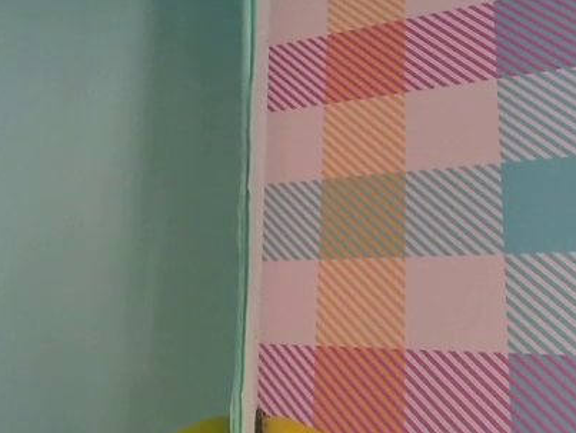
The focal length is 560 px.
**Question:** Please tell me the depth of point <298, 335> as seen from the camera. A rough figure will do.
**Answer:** about 22 inches

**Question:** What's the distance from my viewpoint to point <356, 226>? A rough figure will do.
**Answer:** about 23 inches

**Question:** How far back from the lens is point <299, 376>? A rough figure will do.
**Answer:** about 22 inches

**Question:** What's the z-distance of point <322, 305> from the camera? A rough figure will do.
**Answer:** about 22 inches

